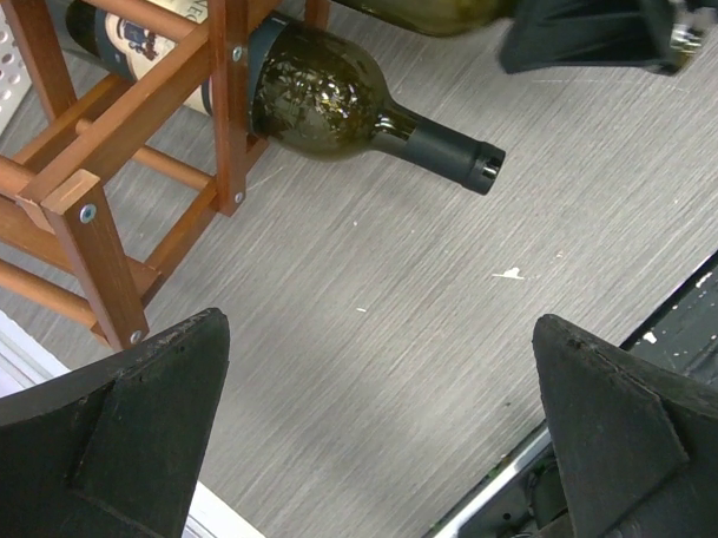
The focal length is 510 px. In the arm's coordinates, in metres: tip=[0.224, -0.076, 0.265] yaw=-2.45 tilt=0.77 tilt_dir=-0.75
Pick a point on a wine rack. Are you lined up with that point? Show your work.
Wine rack: pixel (28, 198)
Where the gripper would land if it went straight down: (425, 244)
Error right in the image: about -0.123 m
Error up in the image: about 0.036 m
Image right, in the arm's axes = (cos(yaw), sin(yaw)) = (cos(-2.45), sin(-2.45)) = (-0.770, -0.638)
Image up, in the arm's axes = (-sin(yaw), cos(yaw)) = (0.638, -0.770)
Move = error right * image right + error up * image up = -0.123 * (-0.770, -0.638) + 0.036 * (0.638, -0.770) = (0.118, 0.051) m
Target = tip + move = (0.224, -0.076) + (0.118, 0.051) = (0.342, -0.025) m
Length of the move = sqrt(0.118^2 + 0.051^2) = 0.129 m
Lined up (within 0.02 m)? 0.129 >= 0.02, so no
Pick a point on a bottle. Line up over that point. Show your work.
Bottle: pixel (323, 107)
Where the gripper would land if it went straight down: (425, 244)
Error right in the image: about -0.051 m
Error up in the image: about 0.086 m
Image right, in the arm's axes = (cos(yaw), sin(yaw)) = (cos(-2.45), sin(-2.45)) = (-0.770, -0.638)
Image up, in the arm's axes = (-sin(yaw), cos(yaw)) = (0.638, -0.770)
Move = error right * image right + error up * image up = -0.051 * (-0.770, -0.638) + 0.086 * (0.638, -0.770) = (0.094, -0.034) m
Target = tip + move = (0.224, -0.076) + (0.094, -0.034) = (0.318, -0.110) m
Length of the move = sqrt(0.094^2 + (-0.034)^2) = 0.100 m
Lined up before moving (within 0.02 m)? 0.100 >= 0.02, so no
